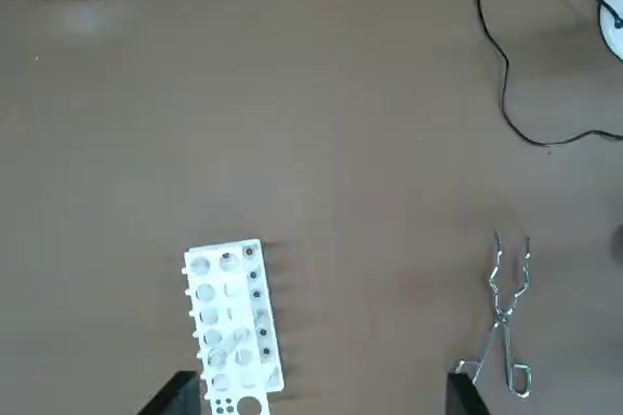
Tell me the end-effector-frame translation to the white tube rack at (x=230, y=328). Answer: left by 13.8 centimeters / down by 9.6 centimeters / forward by 33.6 centimeters
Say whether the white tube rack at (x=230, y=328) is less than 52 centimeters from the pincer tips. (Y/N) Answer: Y
